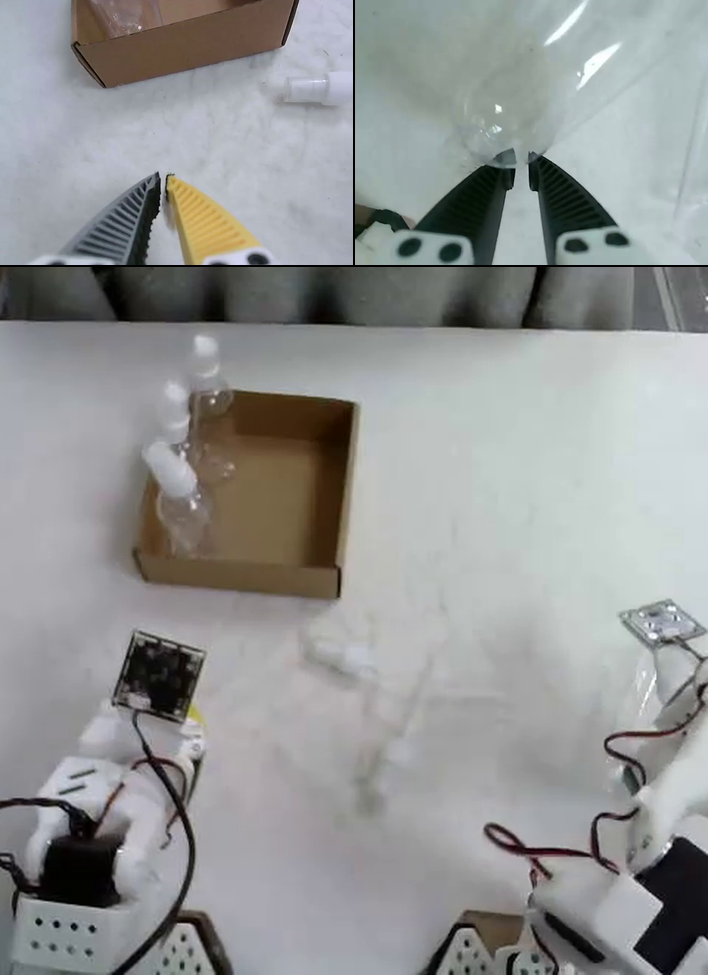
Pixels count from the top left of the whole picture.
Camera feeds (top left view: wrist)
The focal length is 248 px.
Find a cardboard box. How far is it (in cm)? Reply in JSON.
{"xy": [188, 50], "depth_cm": 19.1}
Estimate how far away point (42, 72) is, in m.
0.239
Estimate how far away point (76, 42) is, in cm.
17.4
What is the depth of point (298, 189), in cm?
16.1
